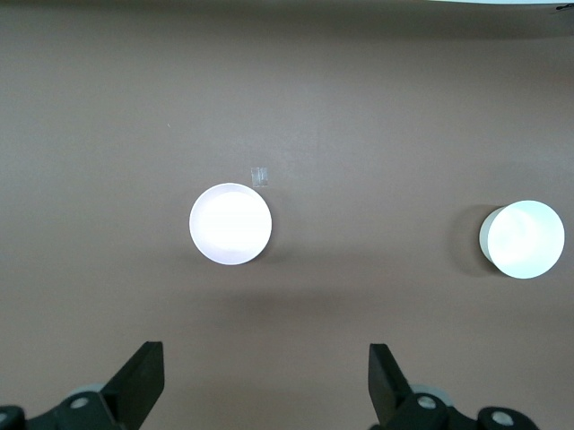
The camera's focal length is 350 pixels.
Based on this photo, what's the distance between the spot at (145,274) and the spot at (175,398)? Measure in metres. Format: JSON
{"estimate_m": 0.209}
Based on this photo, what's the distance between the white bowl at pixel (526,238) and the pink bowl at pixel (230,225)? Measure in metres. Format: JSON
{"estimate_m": 0.473}
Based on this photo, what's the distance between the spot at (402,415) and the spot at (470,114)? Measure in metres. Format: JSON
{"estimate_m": 0.559}
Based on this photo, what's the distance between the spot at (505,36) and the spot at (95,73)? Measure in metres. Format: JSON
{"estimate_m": 0.639}
